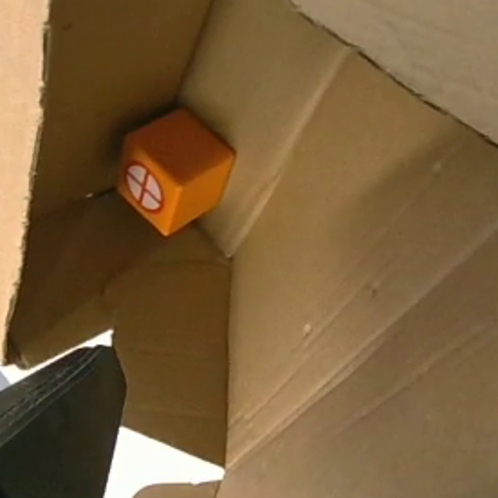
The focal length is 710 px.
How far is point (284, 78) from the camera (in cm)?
22.2
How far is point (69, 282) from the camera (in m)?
0.26
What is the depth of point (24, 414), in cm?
10.4
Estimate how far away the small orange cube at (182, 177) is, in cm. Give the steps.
Physical size ≈ 3.9 cm
Opposite edges: (134, 132), (212, 206)
Size in pixels = √((212 − 134)² + (206 − 132)²) = 108 px
Distance from the camera = focal length × physical size / size in pixels = 710 × 3.9 / 108 = 25.6 cm
